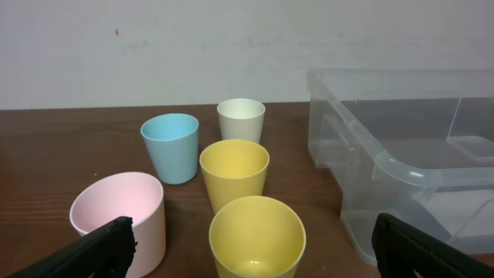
Input: left or right of the jaws: the pink cup at pixel (126, 194)
Output: Left.
Input: Work out how far left or right the yellow cup at pixel (234, 159) is from the claw. Roughly is fine.
Output: Left 2 cm.
Input: Is the light blue cup at pixel (168, 131) left or right of the robot hand?
Output: Left.
Input: How far forward, along the gripper's axis, is the pink cup at pixel (126, 194) from the tips of the jaws? Roughly is fine.
Output: 14 cm.
Input: Determine the axial distance between the fingertips and the yellow cup at pixel (234, 159). Roughly is fine.
Output: 20 cm.
